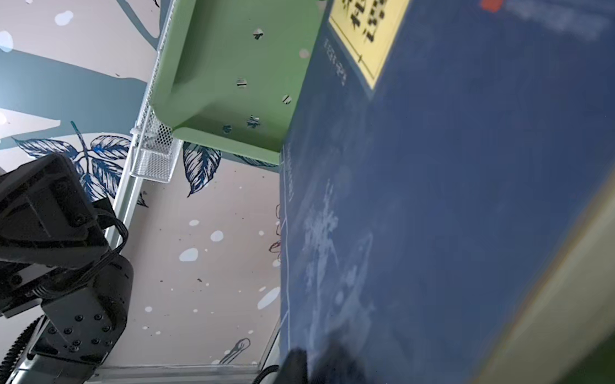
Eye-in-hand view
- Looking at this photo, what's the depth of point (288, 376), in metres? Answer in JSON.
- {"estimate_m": 0.086}
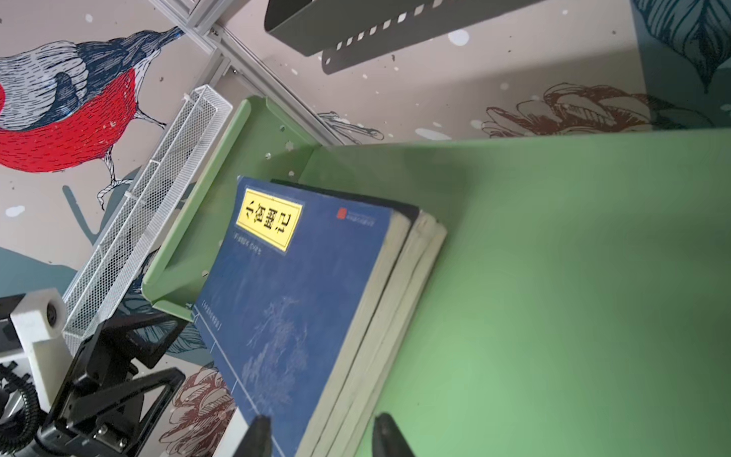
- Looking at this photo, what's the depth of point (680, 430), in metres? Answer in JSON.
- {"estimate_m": 0.115}
